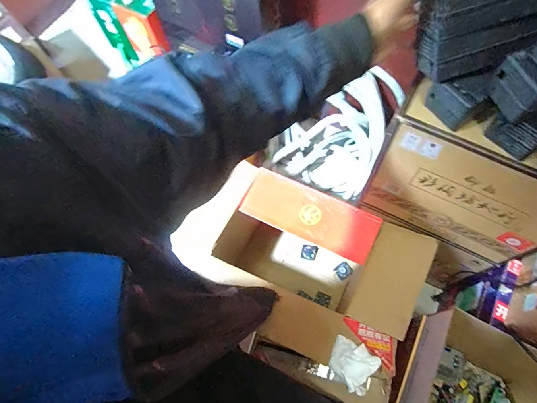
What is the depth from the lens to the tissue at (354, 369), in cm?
66.8
